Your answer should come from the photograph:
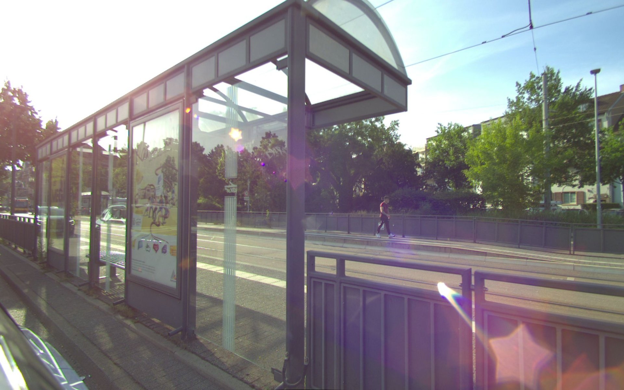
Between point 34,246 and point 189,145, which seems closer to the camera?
point 189,145

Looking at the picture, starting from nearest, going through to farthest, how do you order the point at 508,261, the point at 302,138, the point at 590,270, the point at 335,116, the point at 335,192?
1. the point at 302,138
2. the point at 335,116
3. the point at 590,270
4. the point at 508,261
5. the point at 335,192

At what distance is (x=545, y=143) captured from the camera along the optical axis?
2232cm

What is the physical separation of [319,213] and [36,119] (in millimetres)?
22761

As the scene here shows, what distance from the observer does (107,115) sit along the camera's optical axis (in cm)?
444

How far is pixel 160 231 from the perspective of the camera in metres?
22.2

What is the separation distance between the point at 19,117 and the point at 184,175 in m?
14.1

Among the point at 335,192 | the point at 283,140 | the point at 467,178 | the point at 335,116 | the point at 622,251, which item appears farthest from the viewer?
the point at 335,192

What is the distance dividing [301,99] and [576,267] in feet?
30.2

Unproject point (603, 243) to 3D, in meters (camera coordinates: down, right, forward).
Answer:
(1.47, 9.00, 9.85)

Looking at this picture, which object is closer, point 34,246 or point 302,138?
point 302,138

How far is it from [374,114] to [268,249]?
935 centimetres

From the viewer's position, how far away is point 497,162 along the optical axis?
21.7m

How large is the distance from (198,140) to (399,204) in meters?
24.7

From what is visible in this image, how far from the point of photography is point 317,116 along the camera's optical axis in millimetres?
4352

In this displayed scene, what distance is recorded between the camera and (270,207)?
30.6 m

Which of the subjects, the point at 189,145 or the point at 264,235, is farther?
the point at 264,235

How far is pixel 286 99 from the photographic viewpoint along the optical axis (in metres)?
2.02

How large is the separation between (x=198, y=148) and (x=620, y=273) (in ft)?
31.6

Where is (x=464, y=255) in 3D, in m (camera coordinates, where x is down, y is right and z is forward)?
(1.80, 4.76, 9.78)

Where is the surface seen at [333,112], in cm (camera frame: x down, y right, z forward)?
(-101, 34, 415)

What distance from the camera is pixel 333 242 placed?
12996 millimetres

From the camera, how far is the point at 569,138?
1259 inches
